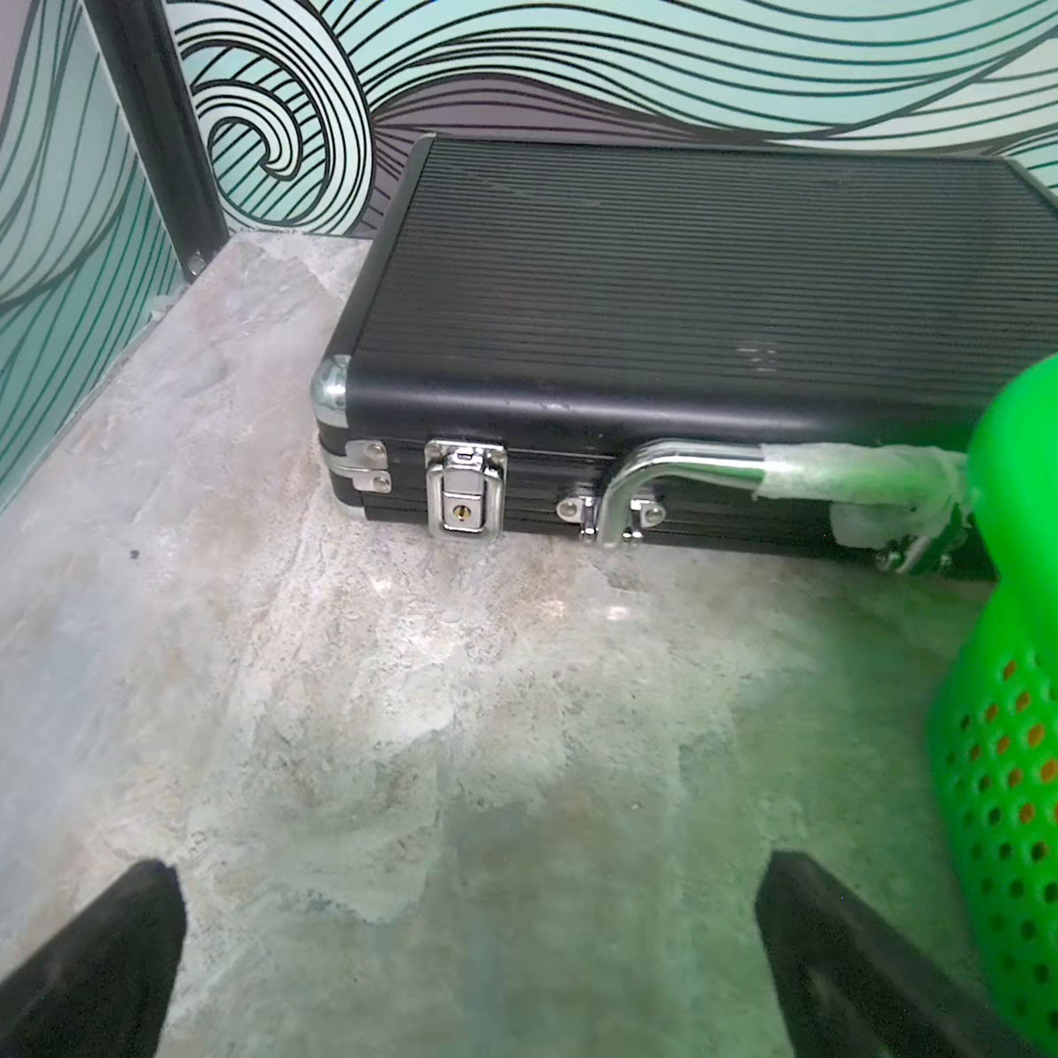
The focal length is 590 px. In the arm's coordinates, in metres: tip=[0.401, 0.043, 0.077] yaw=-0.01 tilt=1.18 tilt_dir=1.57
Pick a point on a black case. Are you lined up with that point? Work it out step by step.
Black case: pixel (689, 319)
Where the gripper would land if lowered vertically: (477, 942)
Offset right in the picture ≈ 0.074 m
Offset up in the picture ≈ 0.161 m
Picture right, in the arm's axes = (cos(yaw), sin(yaw)) = (cos(-0.01), sin(-0.01)) = (1.000, -0.010)
Picture up, in the arm's axes = (-sin(yaw), cos(yaw)) = (0.010, 1.000)
Move = offset right × picture right + offset up × picture up = 0.074 × (1.000, -0.010) + 0.161 × (0.010, 1.000) = (0.076, 0.160) m
Target = tip + move = (0.401, 0.043) + (0.076, 0.160) = (0.477, 0.203) m
Length of the move = √(0.076² + 0.160²) = 0.177 m
Lined up (within 0.02 m)? 0.177 ≥ 0.02, so no
